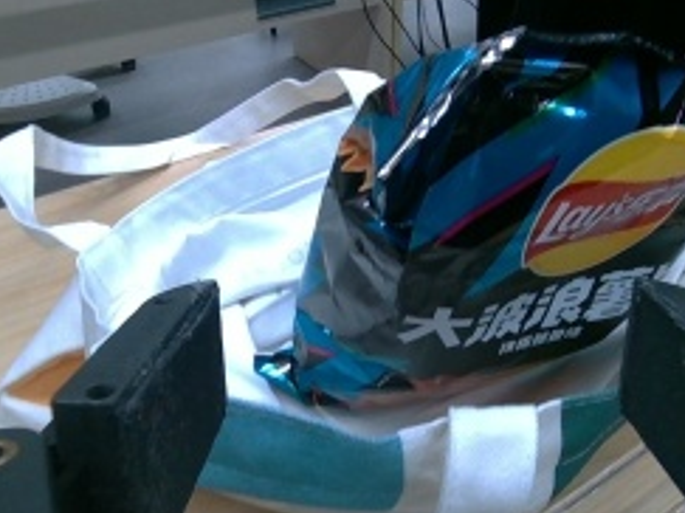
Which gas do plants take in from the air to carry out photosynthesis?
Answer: Plants take in carbon dioxide for photosynthesis.
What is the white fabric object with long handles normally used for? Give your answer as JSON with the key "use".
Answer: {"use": "carrying things"}
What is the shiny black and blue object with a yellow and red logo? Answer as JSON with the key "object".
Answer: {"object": "bag of potato chips"}
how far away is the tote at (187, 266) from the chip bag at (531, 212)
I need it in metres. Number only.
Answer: 0.192
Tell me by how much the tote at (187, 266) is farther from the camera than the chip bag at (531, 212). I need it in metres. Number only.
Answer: 0.144
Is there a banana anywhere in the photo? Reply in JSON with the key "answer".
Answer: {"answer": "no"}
